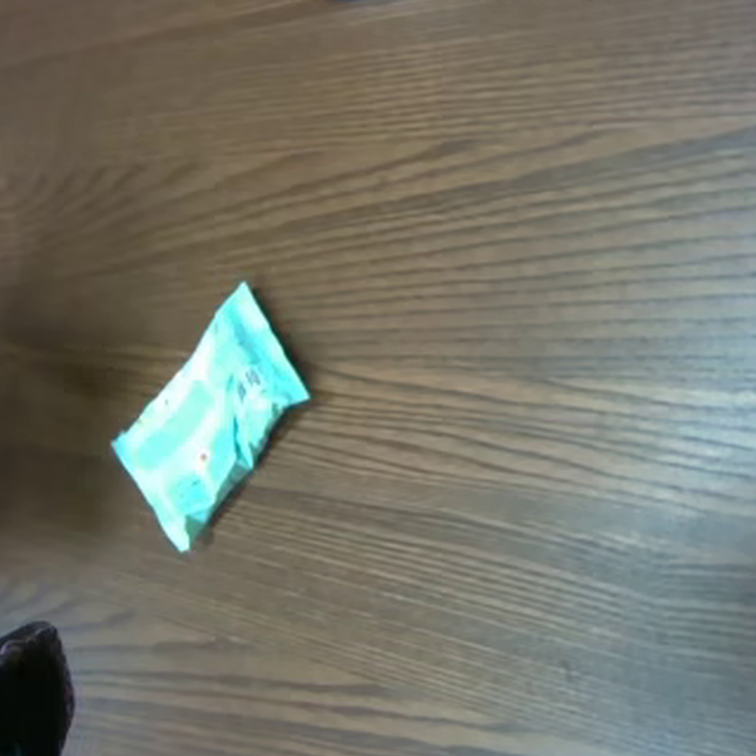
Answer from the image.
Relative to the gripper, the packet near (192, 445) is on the left.
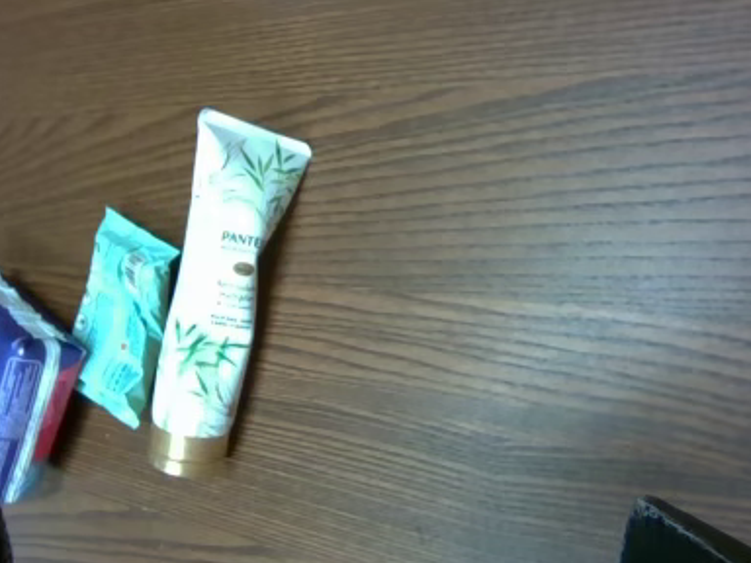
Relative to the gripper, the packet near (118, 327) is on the left.
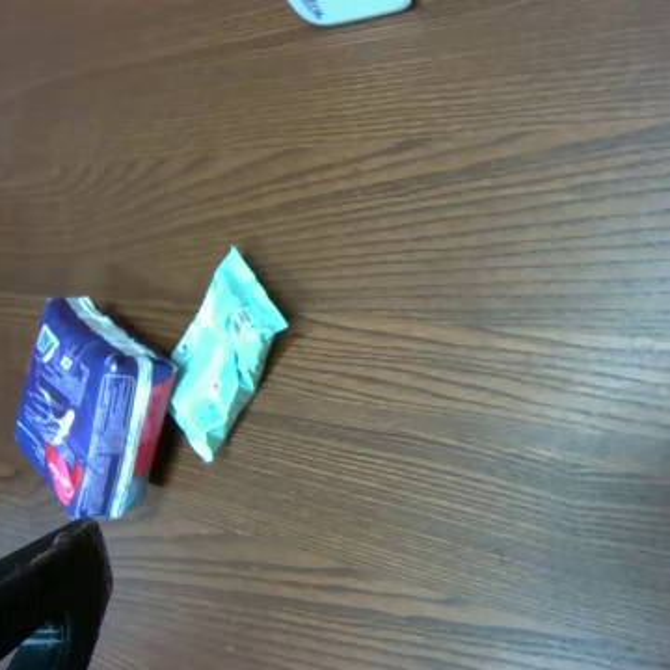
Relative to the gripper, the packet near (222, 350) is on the left.
